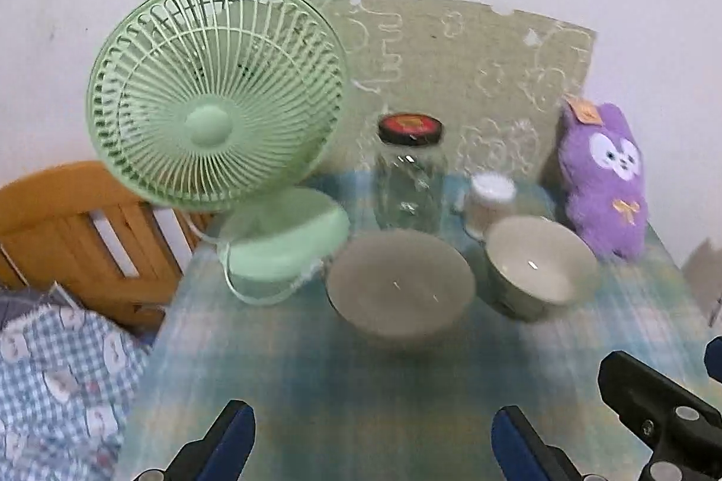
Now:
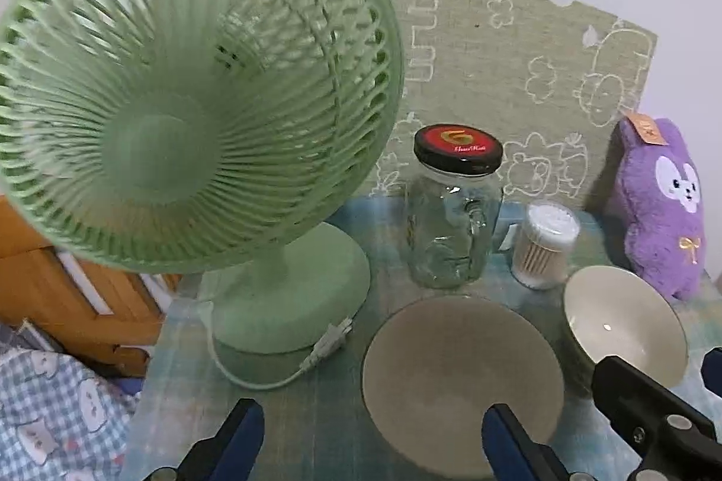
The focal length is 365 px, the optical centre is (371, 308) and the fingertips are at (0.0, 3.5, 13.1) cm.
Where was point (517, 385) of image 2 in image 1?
[446, 296]
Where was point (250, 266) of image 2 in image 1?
[258, 217]
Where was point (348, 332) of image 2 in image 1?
[327, 267]
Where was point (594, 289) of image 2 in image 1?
[521, 234]
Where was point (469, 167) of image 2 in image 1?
[416, 142]
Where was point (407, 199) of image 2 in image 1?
[377, 170]
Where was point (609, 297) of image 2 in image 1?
[535, 242]
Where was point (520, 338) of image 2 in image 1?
[451, 264]
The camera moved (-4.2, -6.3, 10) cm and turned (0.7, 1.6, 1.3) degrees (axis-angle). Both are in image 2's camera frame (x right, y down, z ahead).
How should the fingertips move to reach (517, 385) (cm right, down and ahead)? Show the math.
In image 1: (446, 296)
Lens distortion: too large to triangulate
Depth by eye: about 23.4 cm
Right of the camera: about 10.2 cm
Down from the camera: about 5.3 cm
Offset = (right, down, depth) - fingertips = (10.2, 5.3, 23.4) - (0.0, 3.5, 13.1) = (10.2, 1.8, 10.3) cm
Would closing now pinch that exact spot? no
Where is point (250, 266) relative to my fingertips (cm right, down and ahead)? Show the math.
In image 1: (258, 217)
Lens distortion: too large to triangulate
Depth by eye: about 32.3 cm
Right of the camera: about -11.2 cm
Down from the camera: about -3.9 cm
Offset = (right, down, depth) - fingertips = (-11.2, -3.9, 32.3) - (0.0, 3.5, 13.1) = (-11.2, -7.4, 19.2) cm
Would closing now pinch that exact spot? no
